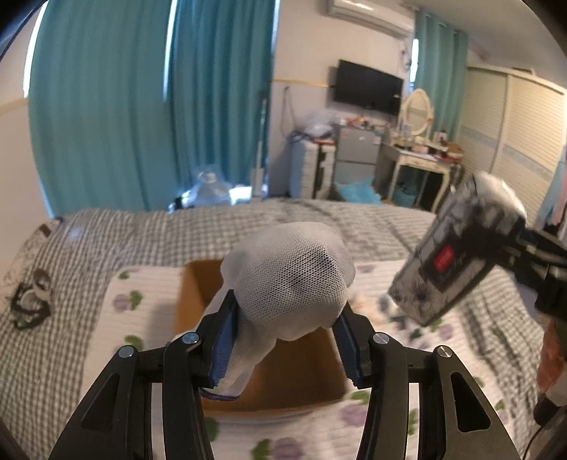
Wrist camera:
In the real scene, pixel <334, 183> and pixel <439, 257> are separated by 177.4 cm, point to point.
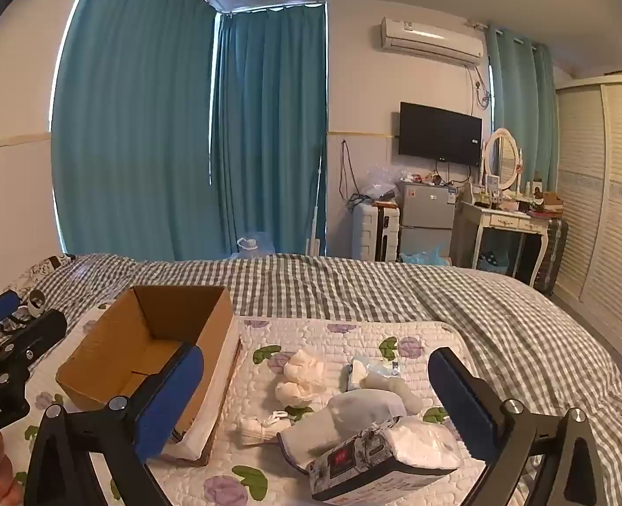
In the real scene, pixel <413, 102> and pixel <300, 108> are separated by 90.1 cm, point to point.
